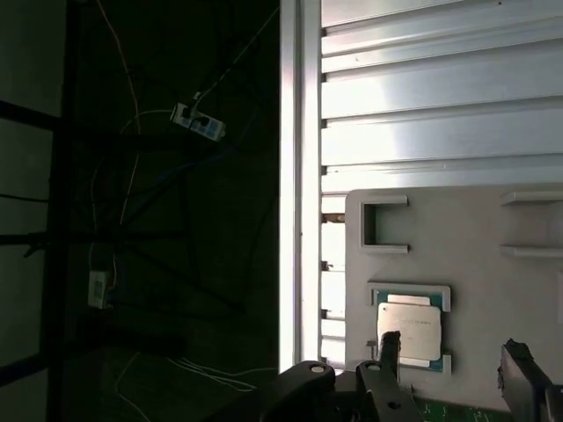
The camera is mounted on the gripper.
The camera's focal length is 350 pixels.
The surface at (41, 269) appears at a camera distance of 127.6 centimetres.
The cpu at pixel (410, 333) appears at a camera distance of 21.5 centimetres.
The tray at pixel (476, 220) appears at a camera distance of 21.4 centimetres.
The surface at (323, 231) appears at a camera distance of 25.5 centimetres.
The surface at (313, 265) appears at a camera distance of 25.1 centimetres.
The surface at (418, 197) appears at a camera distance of 22.7 centimetres.
